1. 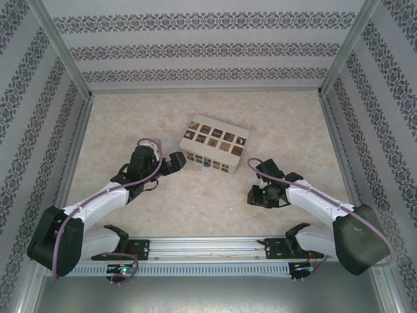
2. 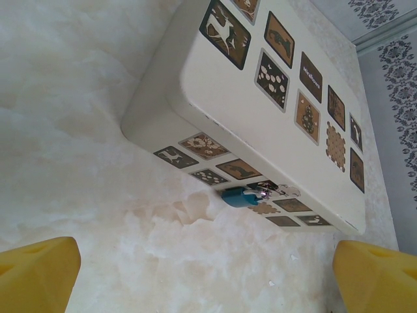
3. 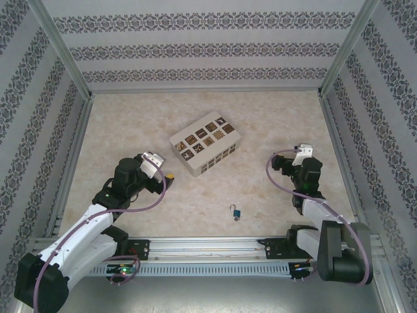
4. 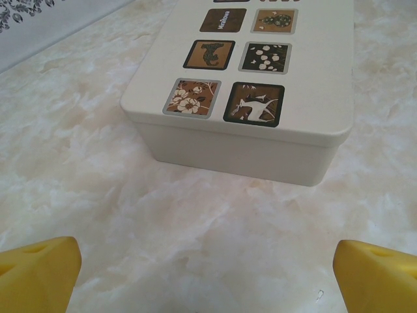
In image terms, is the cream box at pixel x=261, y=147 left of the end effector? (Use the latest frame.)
No.
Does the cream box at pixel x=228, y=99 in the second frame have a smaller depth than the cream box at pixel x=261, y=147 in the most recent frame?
Yes.
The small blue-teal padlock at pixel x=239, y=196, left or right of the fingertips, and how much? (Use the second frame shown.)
Right: 1 inch.
